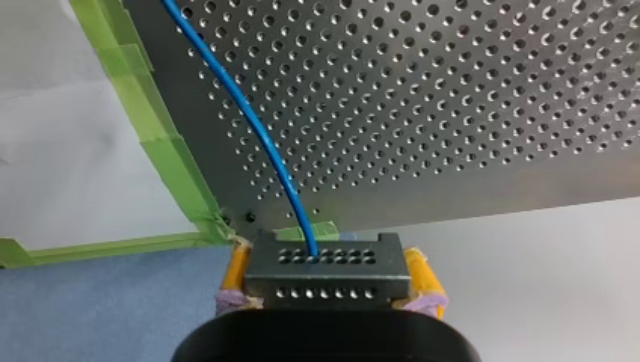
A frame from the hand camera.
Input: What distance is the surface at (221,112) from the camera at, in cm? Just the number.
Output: 40.7
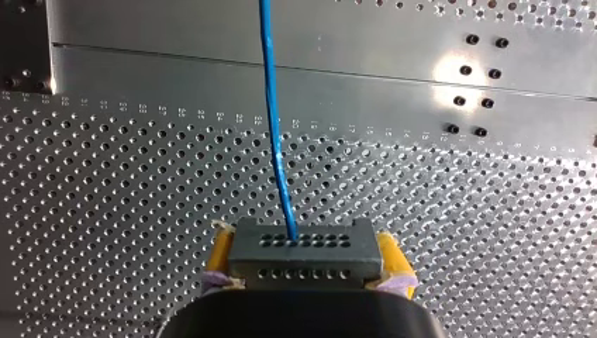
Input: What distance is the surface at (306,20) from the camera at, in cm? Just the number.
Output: 41.7
